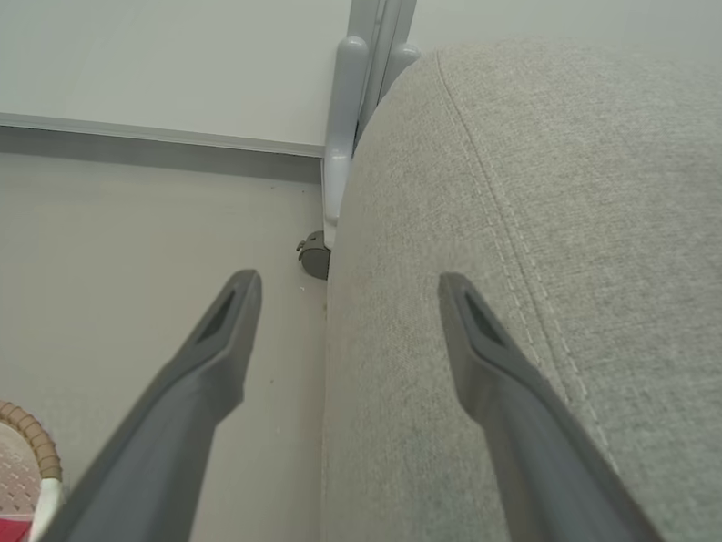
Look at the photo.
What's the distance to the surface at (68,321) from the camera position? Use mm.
Approx. 466 millimeters.

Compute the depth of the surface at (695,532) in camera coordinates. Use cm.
Approx. 9.9 centimeters.

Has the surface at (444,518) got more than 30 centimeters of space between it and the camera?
Nope.

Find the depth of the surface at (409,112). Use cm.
Approx. 27.1 centimeters.

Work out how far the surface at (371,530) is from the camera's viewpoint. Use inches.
Approx. 6.8 inches.

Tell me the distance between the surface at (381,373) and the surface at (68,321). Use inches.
Approx. 16.8 inches.

